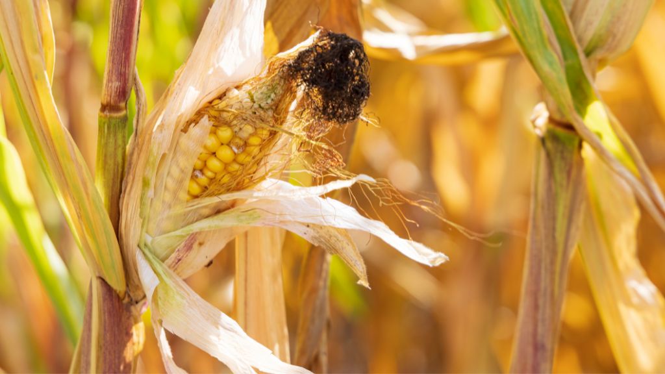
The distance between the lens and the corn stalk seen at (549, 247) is 24.8 inches.
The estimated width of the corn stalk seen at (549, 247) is 1.1 inches.
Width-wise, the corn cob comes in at 1.6 inches.
